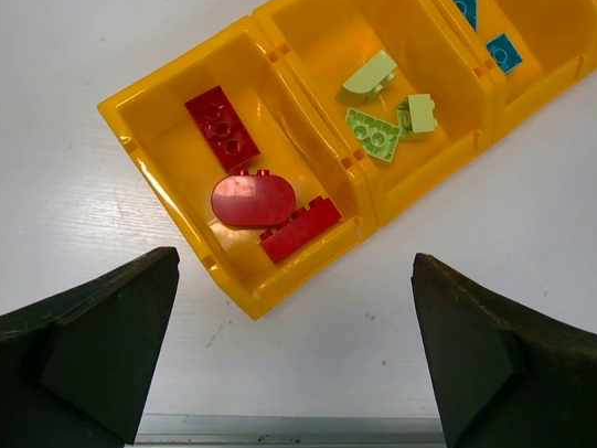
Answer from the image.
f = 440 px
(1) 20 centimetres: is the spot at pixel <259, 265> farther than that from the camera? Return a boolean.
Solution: True
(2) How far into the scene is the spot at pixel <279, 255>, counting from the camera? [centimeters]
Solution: 32.5
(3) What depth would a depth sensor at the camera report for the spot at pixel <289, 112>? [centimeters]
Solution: 31.5
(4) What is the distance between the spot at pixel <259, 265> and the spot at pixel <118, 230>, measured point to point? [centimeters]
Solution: 11.6
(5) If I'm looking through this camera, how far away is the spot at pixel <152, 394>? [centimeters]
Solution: 34.4
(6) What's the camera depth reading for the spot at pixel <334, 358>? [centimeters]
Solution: 36.1
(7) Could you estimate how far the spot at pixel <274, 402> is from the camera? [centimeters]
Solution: 35.3
